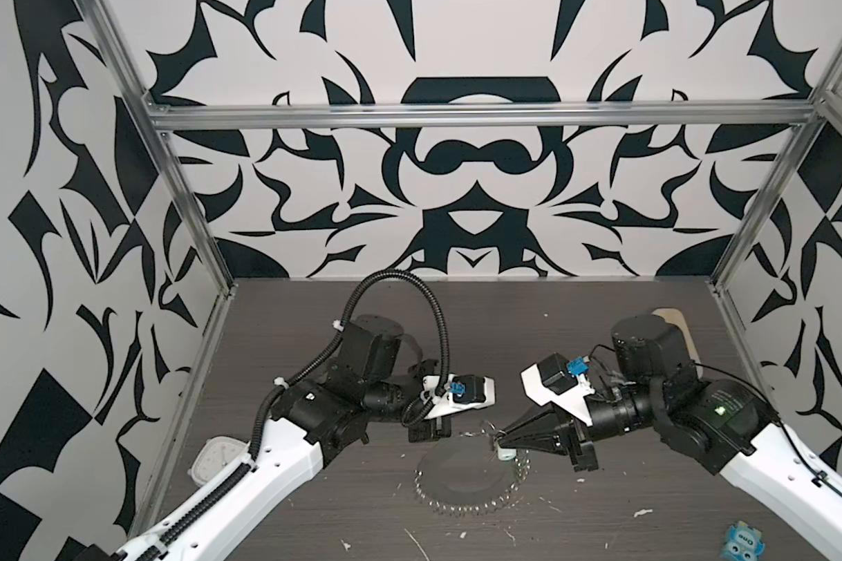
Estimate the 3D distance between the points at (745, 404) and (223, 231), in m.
1.070
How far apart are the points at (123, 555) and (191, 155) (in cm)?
83.4
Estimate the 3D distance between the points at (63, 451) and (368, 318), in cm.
53.2
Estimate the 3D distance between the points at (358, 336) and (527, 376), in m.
0.185
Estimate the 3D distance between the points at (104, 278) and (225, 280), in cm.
38.8
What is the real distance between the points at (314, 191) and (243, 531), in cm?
78.0
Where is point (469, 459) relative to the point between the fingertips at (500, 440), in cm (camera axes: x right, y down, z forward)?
-3.5, 2.8, 2.4
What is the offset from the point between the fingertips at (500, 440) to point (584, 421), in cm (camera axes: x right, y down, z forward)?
8.5, -3.1, -5.4
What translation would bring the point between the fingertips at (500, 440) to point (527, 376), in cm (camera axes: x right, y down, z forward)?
2.1, -8.1, -7.1
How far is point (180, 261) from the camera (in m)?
1.105
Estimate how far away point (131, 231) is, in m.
0.923
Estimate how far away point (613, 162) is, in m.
1.050
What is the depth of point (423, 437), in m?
0.648
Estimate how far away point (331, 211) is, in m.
1.130
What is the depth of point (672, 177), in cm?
107.3
